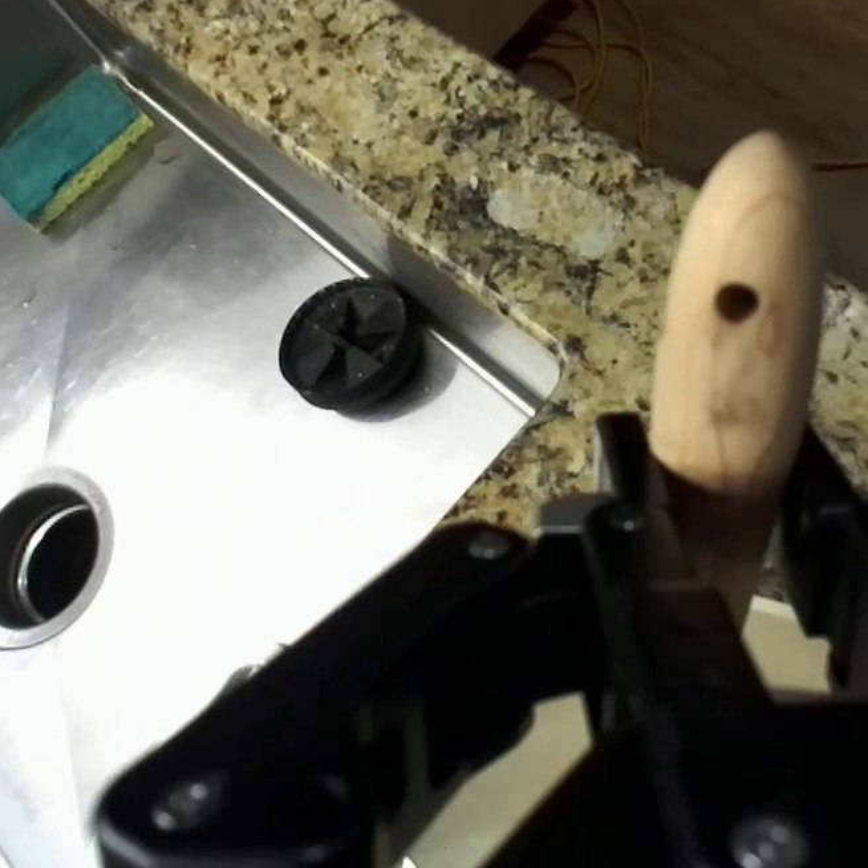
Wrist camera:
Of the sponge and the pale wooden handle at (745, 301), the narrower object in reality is the pale wooden handle.
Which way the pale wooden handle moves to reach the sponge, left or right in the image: left.
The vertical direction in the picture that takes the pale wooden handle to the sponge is up.
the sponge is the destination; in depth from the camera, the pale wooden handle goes farther
